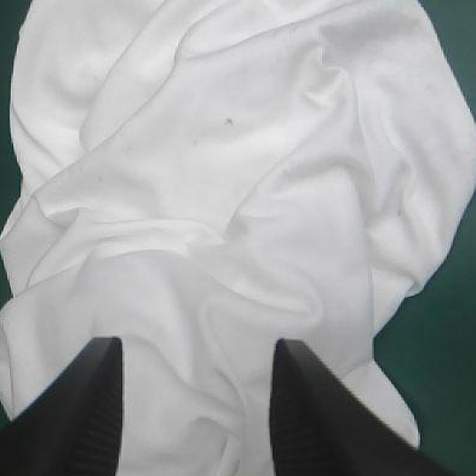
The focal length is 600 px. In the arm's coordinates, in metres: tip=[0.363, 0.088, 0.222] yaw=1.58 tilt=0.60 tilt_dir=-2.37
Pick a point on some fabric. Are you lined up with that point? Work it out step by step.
Fabric: at (246, 142)
Spot straight below the gripper: (317, 329)
Gap right in the picture ≈ -0.034 m
Gap up in the picture ≈ 0.074 m
Picture right, in the arm's axes = (cos(yaw), sin(yaw)) = (cos(1.58), sin(1.58)) = (-0.009, 1.000)
Picture up, in the arm's axes = (-sin(yaw), cos(yaw)) = (-1.000, -0.009)
Move = gap right × picture right + gap up × picture up = -0.034 × (-0.009, 1.000) + 0.074 × (-1.000, -0.009) = (-0.074, -0.035) m
Target = tip + move = (0.363, 0.088) + (-0.074, -0.035) = (0.289, 0.053) m
Distance to move = √((-0.074)² + (-0.035)²) = 0.082 m
Lined up (within 0.02 m)? 0.082 ≥ 0.02, so no
